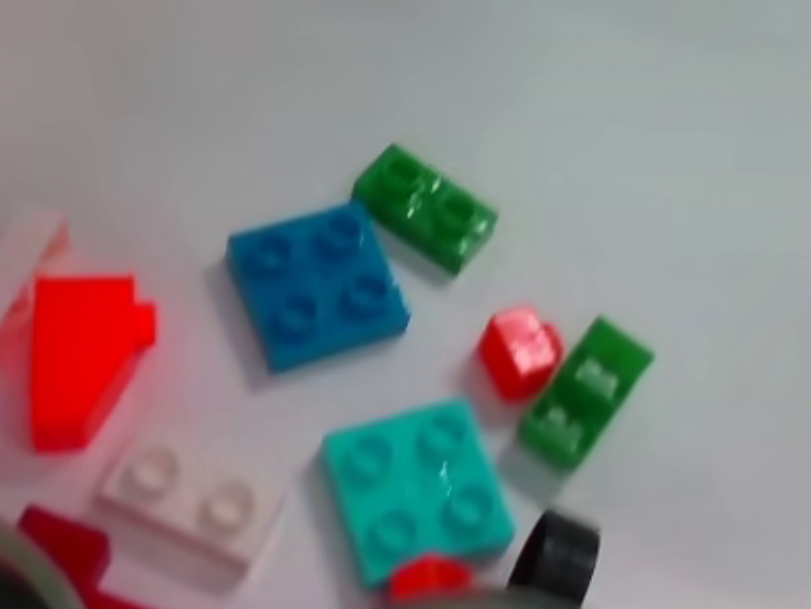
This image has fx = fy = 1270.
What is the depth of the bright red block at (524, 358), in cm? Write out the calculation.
Actual size ≈ 1.7 cm
Opposite edges: (490, 324), (546, 380)
Apparent size = √((546 - 490)² + (380 - 324)²) = 79 px
Depth = focal length × actual size / apparent size = 1270 × 1.7 / 79 = 27.3 cm
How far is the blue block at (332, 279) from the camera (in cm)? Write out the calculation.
Actual size ≈ 3.1 cm
Opposite edges: (245, 307), (384, 263)
Apparent size = √((384 - 245)² + (307 - 263)²) = 146 px
Depth = focal length × actual size / apparent size = 1270 × 3.1 / 146 = 27.0 cm
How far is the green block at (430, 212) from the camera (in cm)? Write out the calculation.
Actual size ≈ 3.2 cm
Opposite edges: (368, 168), (480, 248)
Apparent size = √((480 - 368)² + (248 - 168)²) = 138 px
Depth = focal length × actual size / apparent size = 1270 × 3.2 / 138 = 29.4 cm
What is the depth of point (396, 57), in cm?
32.3
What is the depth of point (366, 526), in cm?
24.7
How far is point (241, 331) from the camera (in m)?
0.27
